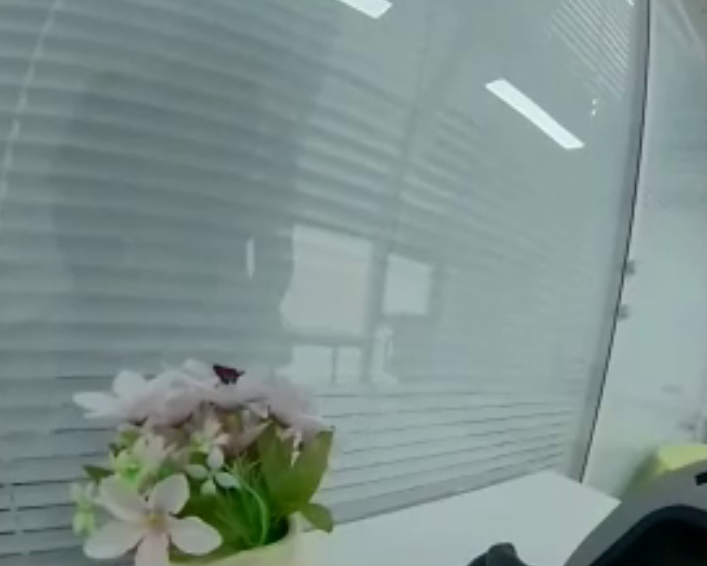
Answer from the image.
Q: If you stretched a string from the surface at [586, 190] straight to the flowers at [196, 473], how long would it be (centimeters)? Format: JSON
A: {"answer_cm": 70.8}
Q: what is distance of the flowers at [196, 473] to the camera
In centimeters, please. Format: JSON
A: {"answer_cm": 22.2}
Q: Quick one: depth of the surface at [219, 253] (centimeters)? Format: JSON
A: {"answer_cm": 37.6}
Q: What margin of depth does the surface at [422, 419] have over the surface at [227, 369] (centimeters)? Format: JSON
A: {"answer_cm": 18.3}
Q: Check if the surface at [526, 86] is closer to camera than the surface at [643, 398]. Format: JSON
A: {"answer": true}
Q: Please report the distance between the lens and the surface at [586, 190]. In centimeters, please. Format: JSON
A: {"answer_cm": 63.1}
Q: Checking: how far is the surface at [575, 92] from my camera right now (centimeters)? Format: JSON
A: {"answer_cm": 60.7}
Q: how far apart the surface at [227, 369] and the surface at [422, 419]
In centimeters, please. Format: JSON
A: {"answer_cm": 28.1}
